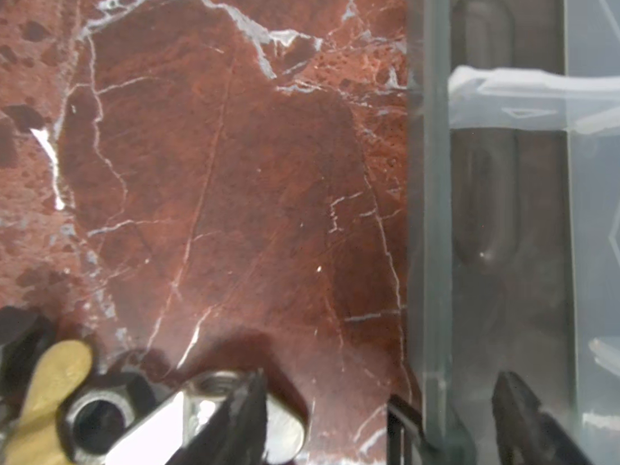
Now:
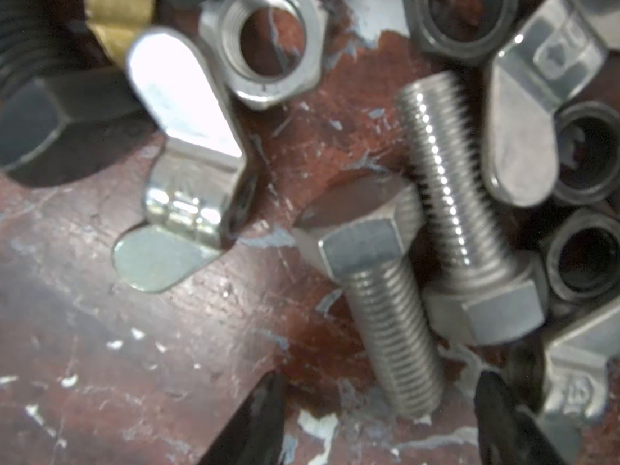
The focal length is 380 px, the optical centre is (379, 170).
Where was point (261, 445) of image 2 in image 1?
on the gripper
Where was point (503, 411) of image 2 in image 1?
on the gripper
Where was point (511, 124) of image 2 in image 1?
out of view
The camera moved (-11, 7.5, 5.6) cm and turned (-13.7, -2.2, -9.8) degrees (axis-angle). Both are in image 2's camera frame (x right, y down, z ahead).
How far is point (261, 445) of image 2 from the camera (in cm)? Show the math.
Same point in image 1: it moves with the camera, so can't triangulate
Depth ≈ 7.5 cm
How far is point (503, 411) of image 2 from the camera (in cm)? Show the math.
Same point in image 1: it moves with the camera, so can't triangulate
Depth ≈ 7.9 cm
